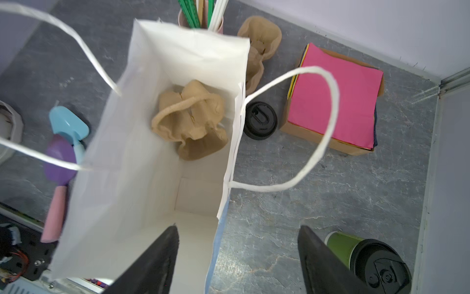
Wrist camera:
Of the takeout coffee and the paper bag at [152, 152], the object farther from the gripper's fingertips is the takeout coffee.
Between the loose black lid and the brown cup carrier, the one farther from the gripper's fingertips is the loose black lid.
